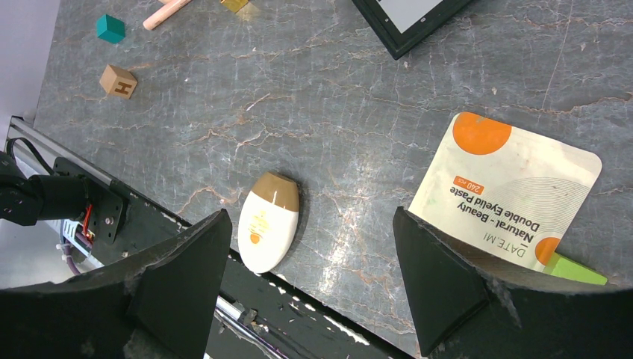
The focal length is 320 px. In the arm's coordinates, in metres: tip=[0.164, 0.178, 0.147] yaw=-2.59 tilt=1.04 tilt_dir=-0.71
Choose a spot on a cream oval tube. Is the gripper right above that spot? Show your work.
Cream oval tube: at (269, 216)
Where the gripper would land: (390, 210)
Offset right in the image ≈ -0.108 m
Offset up in the image ≈ -0.005 m
Image right, in the arm's axes = (cos(yaw), sin(yaw)) = (cos(-2.59), sin(-2.59)) = (-0.852, -0.524)
Image up, in the arm's axes = (-sin(yaw), cos(yaw)) = (0.524, -0.852)
Move = offset right * image right + offset up * image up = -0.108 * (-0.852, -0.524) + (-0.005) * (0.524, -0.852) = (0.089, 0.061) m
Goal = tip + move = (0.164, 0.178) + (0.089, 0.061) = (0.253, 0.239) m
Length of the move = sqrt(0.089^2 + 0.061^2) = 0.108 m
Lined up (within 0.02 m)? 0.108 >= 0.02, so no
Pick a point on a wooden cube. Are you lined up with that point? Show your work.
Wooden cube: at (117, 81)
Where the gripper would land: (390, 210)
Offset right in the image ≈ -0.352 m
Offset up in the image ≈ 0.168 m
Image right, in the arm's axes = (cos(yaw), sin(yaw)) = (cos(-2.59), sin(-2.59)) = (-0.852, -0.524)
Image up, in the arm's axes = (-sin(yaw), cos(yaw)) = (0.524, -0.852)
Move = offset right * image right + offset up * image up = -0.352 * (-0.852, -0.524) + 0.168 * (0.524, -0.852) = (0.388, 0.041) m
Goal = tip + move = (0.164, 0.178) + (0.388, 0.041) = (0.552, 0.219) m
Length of the move = sqrt(0.388^2 + 0.041^2) = 0.390 m
Lined up (within 0.02 m)? 0.390 >= 0.02, so no
